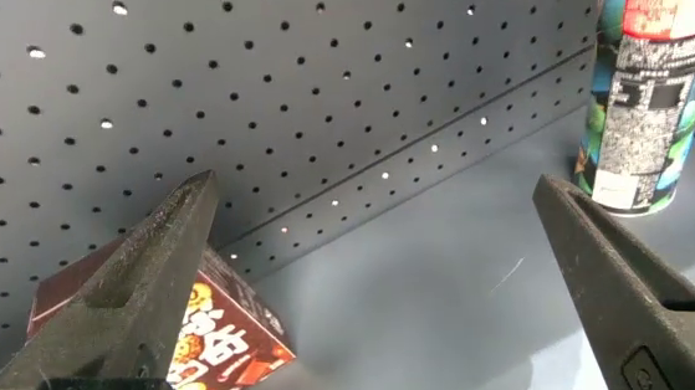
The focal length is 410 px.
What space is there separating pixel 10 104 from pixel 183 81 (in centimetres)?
9.4

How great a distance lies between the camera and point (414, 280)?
339 millimetres

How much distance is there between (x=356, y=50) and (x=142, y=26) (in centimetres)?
13.2

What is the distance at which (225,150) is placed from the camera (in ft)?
0.959

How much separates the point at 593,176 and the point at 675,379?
25.3 cm

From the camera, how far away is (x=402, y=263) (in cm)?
35.3

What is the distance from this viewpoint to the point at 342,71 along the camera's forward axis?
0.289m

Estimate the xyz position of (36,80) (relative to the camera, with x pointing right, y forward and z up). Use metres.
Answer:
(-0.173, 0.227, 0.064)

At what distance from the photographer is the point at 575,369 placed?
26.0 cm

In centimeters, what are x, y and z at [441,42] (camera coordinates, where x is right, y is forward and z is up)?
(6.9, 30.3, 11.1)

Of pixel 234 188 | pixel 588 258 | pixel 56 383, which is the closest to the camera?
pixel 56 383

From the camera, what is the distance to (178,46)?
0.798 ft

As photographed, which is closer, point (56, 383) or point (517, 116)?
point (56, 383)

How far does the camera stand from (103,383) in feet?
0.207

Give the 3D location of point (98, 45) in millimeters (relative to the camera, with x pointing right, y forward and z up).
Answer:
(-139, 229, 83)

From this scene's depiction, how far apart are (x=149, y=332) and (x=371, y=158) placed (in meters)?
0.274

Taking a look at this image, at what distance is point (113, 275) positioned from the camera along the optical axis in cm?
8.2

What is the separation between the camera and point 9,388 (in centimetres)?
6.0

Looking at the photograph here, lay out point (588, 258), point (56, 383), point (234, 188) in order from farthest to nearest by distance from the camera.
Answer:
1. point (234, 188)
2. point (588, 258)
3. point (56, 383)

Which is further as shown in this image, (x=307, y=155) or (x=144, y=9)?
(x=307, y=155)

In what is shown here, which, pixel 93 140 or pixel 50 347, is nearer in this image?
pixel 50 347

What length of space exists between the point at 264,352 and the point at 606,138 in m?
0.270

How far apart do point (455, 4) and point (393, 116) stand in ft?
0.290
